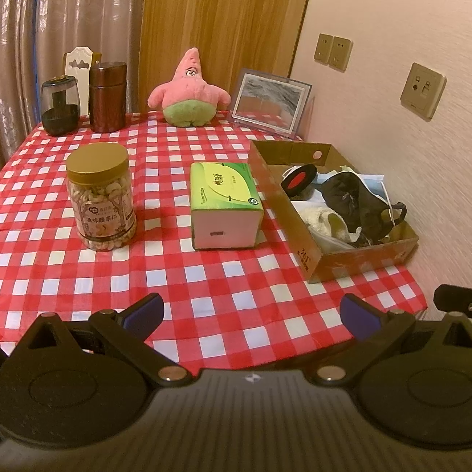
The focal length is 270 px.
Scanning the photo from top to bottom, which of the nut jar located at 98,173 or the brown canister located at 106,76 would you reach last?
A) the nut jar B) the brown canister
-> A
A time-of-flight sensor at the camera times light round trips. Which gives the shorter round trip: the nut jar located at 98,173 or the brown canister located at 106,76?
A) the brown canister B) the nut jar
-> B
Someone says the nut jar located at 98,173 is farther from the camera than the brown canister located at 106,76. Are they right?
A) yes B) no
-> B
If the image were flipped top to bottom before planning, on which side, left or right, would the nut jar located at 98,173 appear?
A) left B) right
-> A
